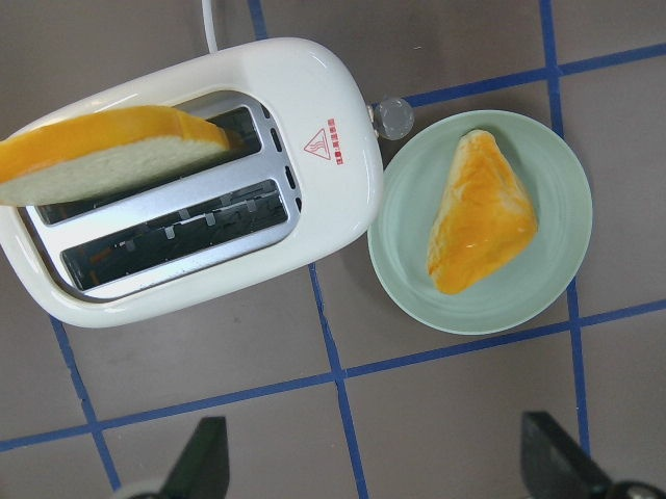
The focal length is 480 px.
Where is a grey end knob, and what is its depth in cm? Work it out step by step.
Location: (395, 116)
Endpoints: (387, 99), (400, 138)
Span in the image = √((400 − 387)² + (138 − 99)²) = 41 px
Physical span ≈ 2.4 cm
Depth = focal length × physical span / span in the image = 480 × 2.4 / 41 = 28.1 cm
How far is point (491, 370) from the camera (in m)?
0.478
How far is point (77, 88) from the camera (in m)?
0.401
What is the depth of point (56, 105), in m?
0.404
